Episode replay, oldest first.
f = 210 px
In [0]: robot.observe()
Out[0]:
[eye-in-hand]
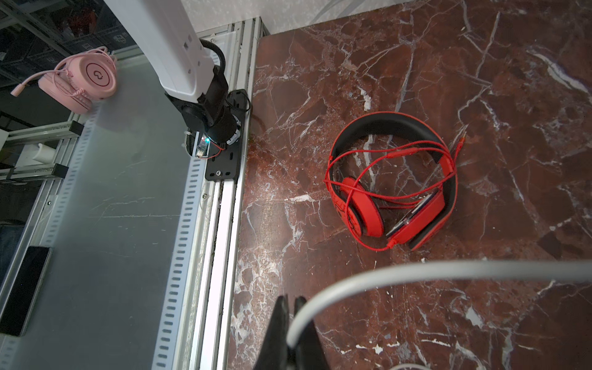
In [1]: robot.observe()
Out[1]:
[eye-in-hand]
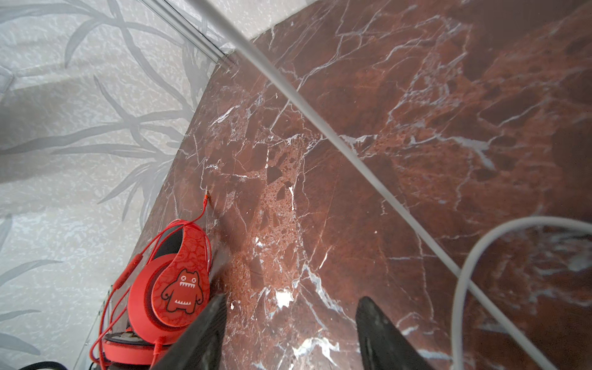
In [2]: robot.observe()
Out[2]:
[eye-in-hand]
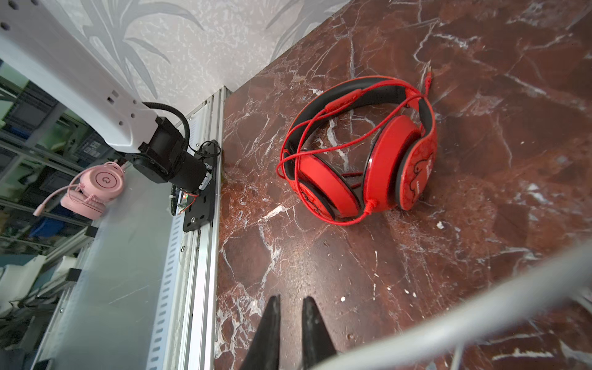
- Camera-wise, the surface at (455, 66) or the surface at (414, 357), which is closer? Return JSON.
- {"estimate": "surface at (414, 357)"}
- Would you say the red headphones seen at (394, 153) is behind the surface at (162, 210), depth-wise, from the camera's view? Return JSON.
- {"estimate": false}
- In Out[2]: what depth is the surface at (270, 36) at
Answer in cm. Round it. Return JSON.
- {"estimate_cm": 54}
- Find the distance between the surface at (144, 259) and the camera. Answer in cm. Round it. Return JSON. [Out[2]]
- {"estimate_cm": 43}
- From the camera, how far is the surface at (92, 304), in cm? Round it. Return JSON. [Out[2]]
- {"estimate_cm": 46}
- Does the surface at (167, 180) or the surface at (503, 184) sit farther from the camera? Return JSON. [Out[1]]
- {"estimate": "surface at (167, 180)"}
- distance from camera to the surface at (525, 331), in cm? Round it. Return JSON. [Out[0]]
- {"estimate_cm": 25}
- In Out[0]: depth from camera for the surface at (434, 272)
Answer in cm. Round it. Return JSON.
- {"estimate_cm": 7}
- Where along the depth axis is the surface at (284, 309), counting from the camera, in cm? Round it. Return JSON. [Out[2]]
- {"estimate_cm": 24}
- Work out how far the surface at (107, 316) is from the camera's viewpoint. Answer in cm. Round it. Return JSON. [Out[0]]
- {"estimate_cm": 39}
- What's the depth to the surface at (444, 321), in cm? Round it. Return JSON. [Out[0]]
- {"estimate_cm": 27}
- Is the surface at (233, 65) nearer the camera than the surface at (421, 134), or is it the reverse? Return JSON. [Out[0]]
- {"estimate": "surface at (421, 134)"}
